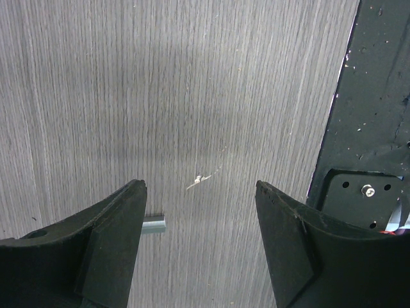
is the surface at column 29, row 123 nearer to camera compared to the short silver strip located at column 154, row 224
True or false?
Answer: true
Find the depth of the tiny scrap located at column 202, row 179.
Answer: roughly 0.212 m
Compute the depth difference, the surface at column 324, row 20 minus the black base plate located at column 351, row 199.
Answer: roughly -0.050 m
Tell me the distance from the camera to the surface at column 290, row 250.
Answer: roughly 0.093 m
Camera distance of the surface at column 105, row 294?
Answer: roughly 0.087 m
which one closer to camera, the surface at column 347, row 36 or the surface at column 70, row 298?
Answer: the surface at column 70, row 298
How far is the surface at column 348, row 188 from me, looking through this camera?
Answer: roughly 0.225 m
